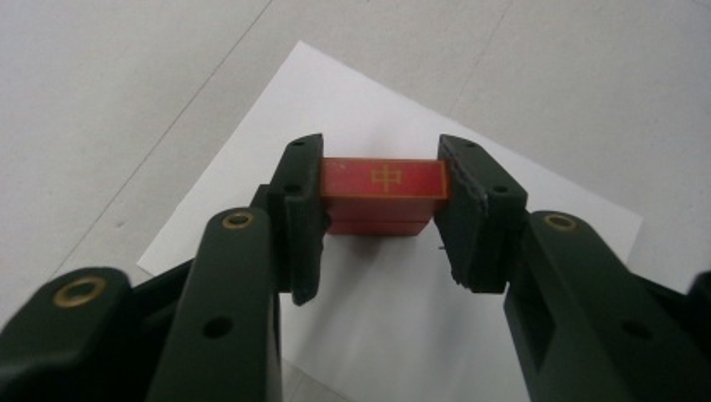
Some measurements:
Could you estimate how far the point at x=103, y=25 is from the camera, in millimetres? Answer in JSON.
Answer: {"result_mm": 154}
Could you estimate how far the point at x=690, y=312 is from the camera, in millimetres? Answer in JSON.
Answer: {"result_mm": 64}
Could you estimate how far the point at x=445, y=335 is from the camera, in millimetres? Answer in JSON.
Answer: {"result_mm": 121}
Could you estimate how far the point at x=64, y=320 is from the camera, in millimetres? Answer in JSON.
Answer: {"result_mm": 53}
